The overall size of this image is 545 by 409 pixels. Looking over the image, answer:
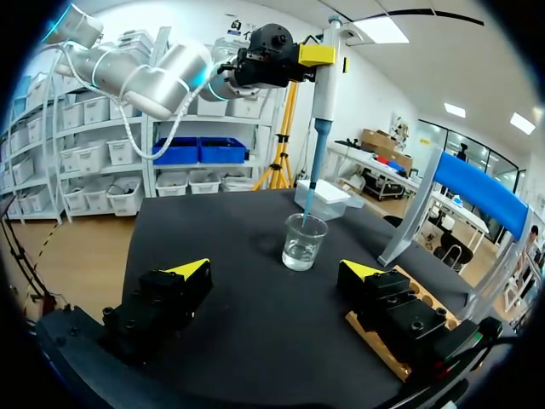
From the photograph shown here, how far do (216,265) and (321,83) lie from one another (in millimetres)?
299

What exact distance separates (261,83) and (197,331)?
35.5cm

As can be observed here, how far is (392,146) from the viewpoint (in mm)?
3178

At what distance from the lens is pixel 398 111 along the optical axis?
333.8cm

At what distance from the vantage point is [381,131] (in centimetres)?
318.9

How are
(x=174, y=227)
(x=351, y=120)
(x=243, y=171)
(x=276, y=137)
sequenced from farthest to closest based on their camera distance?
(x=351, y=120), (x=243, y=171), (x=276, y=137), (x=174, y=227)

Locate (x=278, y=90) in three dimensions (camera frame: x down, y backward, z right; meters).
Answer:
(-1.016, -1.466, 0.025)

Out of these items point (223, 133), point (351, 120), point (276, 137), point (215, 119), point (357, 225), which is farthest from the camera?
point (351, 120)

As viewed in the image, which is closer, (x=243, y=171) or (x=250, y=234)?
(x=250, y=234)

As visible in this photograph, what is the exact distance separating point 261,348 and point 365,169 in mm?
3548

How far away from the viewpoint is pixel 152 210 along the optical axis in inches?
14.11

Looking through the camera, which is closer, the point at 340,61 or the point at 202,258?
the point at 340,61

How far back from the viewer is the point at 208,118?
4.303 ft

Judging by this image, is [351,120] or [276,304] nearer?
[276,304]

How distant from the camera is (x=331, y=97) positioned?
6.68 inches

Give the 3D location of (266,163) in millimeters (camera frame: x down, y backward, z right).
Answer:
(-367, -1800, -94)

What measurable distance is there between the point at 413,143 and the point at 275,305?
6.377 metres

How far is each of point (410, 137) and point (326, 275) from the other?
5.926m

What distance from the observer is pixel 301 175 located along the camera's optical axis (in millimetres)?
2666

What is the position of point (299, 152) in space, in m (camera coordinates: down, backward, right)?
(-0.674, -2.541, 0.335)

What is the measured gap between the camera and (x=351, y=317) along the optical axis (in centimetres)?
19.7

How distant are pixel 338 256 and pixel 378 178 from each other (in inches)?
126.26

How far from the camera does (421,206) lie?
13.01 inches
